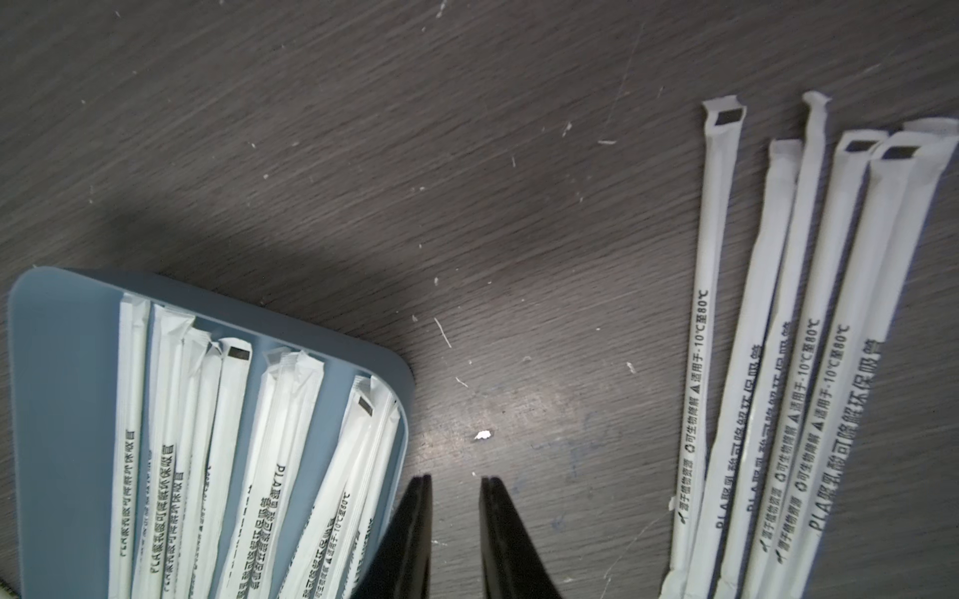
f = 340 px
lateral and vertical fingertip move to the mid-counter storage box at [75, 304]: 0.192 metres left; 0.014 metres up
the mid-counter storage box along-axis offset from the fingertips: 0.081 metres
